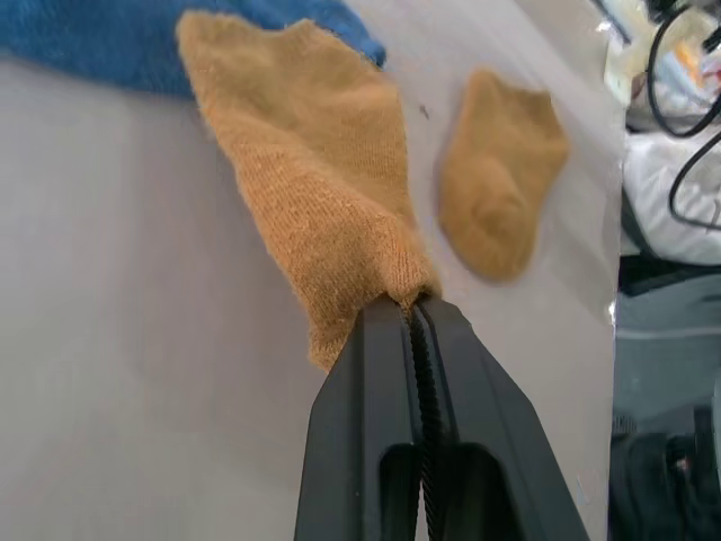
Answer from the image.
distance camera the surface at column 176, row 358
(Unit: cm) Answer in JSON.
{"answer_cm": 12.0}

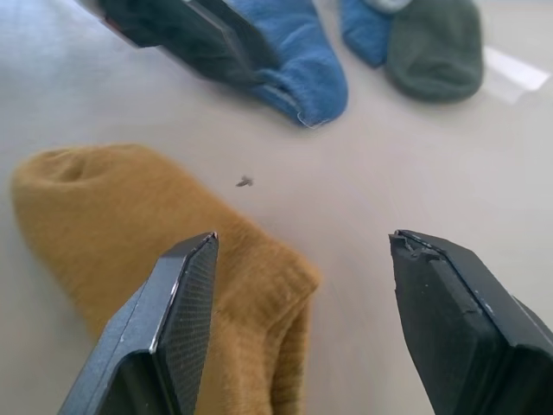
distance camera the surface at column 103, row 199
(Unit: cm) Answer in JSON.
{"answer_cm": 15.6}

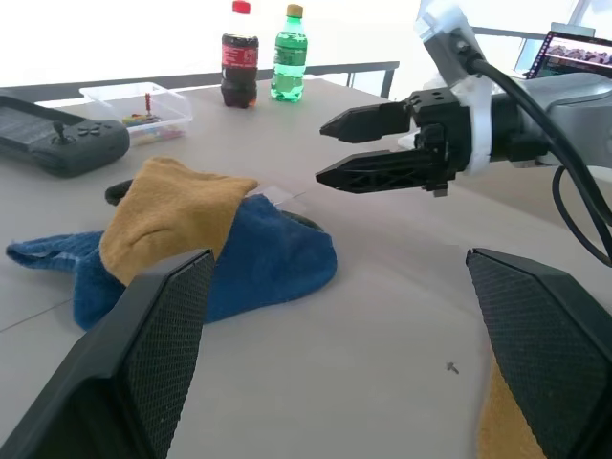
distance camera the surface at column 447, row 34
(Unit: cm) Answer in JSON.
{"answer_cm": 22.3}

